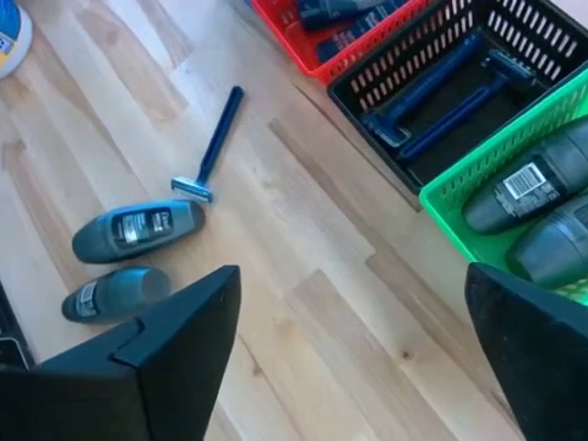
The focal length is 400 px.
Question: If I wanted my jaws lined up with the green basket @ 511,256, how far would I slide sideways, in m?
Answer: 0.110 m right, more or less.

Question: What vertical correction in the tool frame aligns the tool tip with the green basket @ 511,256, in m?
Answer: It's 0.058 m down in the gripper's frame.

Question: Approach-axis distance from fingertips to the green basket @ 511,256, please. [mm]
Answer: Roughly 139 mm ahead of the tips.

